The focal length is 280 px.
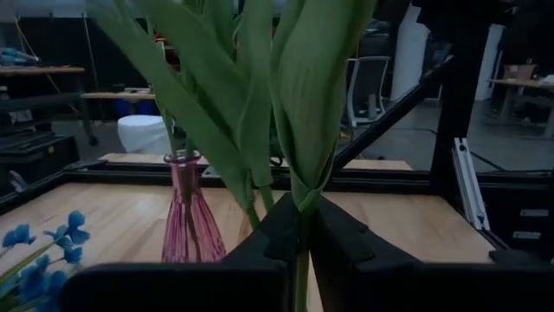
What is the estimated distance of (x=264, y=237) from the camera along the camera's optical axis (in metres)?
0.069

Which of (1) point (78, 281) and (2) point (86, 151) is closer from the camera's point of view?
(1) point (78, 281)

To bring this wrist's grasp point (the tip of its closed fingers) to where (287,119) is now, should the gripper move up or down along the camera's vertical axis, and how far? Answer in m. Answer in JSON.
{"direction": "up", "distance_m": 0.031}

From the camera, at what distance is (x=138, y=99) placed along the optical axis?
267.5 centimetres

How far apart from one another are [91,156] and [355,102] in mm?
2739

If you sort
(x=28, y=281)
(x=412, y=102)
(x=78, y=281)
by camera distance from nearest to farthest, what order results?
(x=78, y=281) < (x=28, y=281) < (x=412, y=102)

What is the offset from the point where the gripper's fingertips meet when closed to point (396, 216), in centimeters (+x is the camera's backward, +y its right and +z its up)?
(-32.4, 17.2, -7.0)

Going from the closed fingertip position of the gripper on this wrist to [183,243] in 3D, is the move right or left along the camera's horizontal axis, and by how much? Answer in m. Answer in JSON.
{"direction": "left", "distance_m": 0.104}

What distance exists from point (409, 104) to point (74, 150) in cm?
243.5

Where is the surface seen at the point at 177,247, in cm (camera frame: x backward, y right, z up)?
(-27.5, -9.9, -8.7)

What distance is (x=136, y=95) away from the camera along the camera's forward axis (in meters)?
2.668

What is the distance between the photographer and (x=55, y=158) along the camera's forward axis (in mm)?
1942

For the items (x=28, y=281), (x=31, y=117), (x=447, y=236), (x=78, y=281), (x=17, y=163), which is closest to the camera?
(x=78, y=281)

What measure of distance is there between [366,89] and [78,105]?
10.798 ft

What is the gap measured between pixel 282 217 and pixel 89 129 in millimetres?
4068

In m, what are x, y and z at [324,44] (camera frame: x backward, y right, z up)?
(-0.076, 0.012, 0.031)

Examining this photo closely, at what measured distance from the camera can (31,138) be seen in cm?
205.2

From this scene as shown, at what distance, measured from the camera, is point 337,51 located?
7.6 centimetres

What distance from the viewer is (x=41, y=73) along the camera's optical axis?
2.989m

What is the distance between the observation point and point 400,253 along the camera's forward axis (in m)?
0.063

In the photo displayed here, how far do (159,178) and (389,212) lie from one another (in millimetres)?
422

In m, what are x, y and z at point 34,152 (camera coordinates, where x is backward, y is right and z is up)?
(-1.786, -1.576, 0.035)

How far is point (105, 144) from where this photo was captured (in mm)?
3279

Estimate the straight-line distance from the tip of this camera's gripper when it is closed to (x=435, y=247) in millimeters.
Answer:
330

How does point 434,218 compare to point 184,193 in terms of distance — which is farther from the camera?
point 434,218

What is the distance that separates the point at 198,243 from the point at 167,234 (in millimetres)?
36
